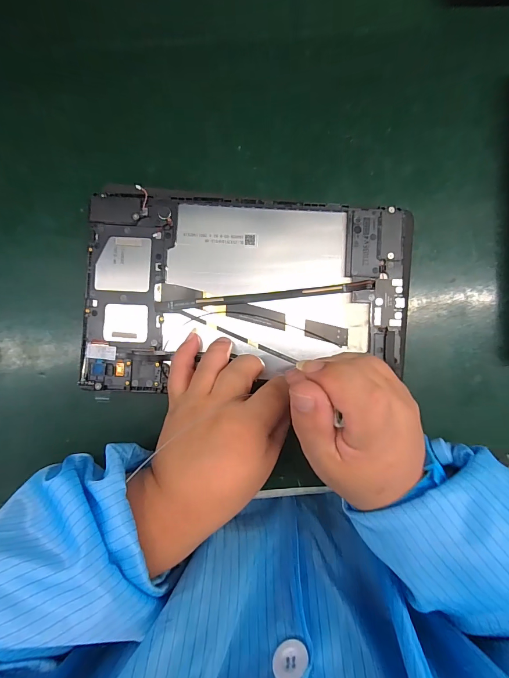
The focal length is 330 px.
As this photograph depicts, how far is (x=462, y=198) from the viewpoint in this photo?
0.928 feet

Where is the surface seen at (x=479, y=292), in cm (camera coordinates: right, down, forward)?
(19.1, -3.9, 28.4)

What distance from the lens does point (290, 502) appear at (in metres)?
0.302

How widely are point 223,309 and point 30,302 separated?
6.58 inches

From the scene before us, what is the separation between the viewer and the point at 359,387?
0.158 metres

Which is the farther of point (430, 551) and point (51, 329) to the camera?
point (51, 329)

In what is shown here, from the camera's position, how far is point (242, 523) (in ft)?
0.837

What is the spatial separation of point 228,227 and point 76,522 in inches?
8.41

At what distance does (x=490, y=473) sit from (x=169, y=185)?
305mm

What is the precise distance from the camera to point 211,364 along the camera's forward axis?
22.7 centimetres

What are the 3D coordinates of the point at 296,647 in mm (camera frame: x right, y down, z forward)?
(23, 169, 182)

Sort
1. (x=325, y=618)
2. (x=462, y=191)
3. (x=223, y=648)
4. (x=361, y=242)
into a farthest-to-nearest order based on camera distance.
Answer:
(x=462, y=191)
(x=361, y=242)
(x=325, y=618)
(x=223, y=648)

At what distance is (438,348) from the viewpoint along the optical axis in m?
0.283

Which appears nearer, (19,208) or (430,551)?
(430,551)

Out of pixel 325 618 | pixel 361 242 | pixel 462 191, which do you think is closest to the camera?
pixel 325 618

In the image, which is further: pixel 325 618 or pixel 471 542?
pixel 325 618

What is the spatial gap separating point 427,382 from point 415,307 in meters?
0.064

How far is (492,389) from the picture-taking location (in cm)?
28.3

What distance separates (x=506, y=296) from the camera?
28.6cm

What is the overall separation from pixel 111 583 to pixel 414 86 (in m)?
0.423

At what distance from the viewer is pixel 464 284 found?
0.284m

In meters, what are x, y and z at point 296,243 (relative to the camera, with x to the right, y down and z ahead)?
(0.032, -0.074, 0.258)

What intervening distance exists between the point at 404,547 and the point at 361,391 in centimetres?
10.0
